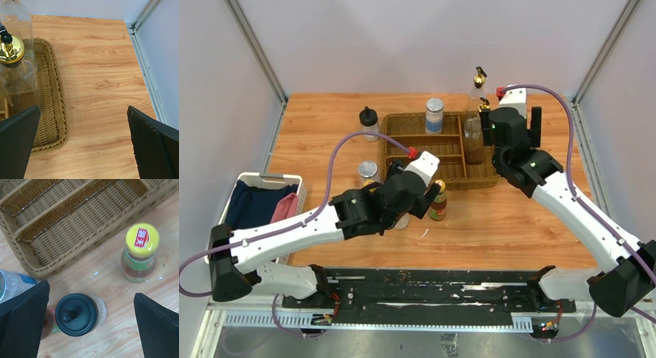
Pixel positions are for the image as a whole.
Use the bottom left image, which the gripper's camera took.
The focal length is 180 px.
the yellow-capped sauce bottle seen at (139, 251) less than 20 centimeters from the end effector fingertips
yep

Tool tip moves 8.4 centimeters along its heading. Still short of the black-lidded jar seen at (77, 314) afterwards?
nope

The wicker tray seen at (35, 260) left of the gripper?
yep

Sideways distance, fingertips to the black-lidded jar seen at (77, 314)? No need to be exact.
That's 2 centimeters to the left.

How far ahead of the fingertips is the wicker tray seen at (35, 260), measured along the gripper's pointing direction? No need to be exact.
Roughly 18 centimeters ahead of the tips.

